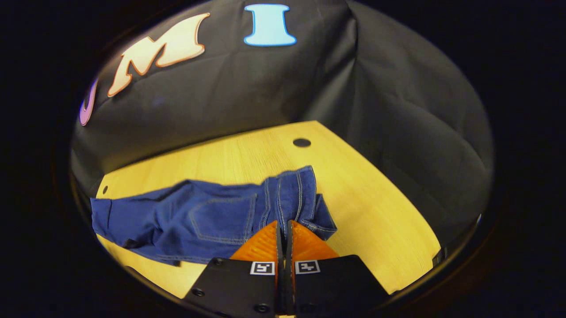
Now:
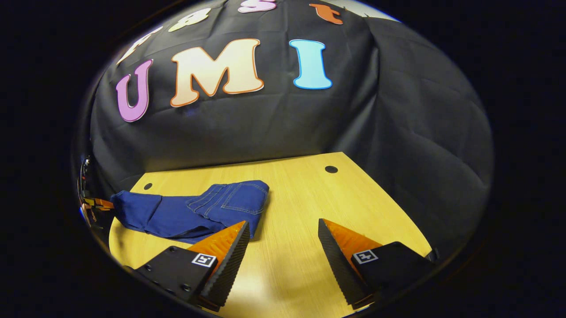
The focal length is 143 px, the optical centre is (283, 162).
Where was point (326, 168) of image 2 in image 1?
[295, 141]
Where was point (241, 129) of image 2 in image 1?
[179, 104]
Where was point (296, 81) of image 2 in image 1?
[247, 39]
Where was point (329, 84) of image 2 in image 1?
[292, 40]
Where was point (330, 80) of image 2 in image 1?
[294, 36]
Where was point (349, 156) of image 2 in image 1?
[326, 125]
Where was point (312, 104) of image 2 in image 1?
[269, 61]
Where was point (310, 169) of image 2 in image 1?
[273, 144]
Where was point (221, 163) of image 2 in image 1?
[166, 150]
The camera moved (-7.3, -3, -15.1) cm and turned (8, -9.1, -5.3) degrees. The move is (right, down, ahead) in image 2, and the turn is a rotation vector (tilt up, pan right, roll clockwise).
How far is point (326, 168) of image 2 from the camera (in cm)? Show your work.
Match in image 1: (295, 141)
Lens distortion: small
Without the rotation = (295, 141) rotated by (-8, 9.1, 5.3) degrees = (319, 163)
Shift in x = 319 - 326 = -7 px, too small to triangulate
Depth ~ 58.6 cm
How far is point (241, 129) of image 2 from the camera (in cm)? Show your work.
Match in image 1: (179, 104)
Lens distortion: too large to triangulate
Depth ~ 53.1 cm
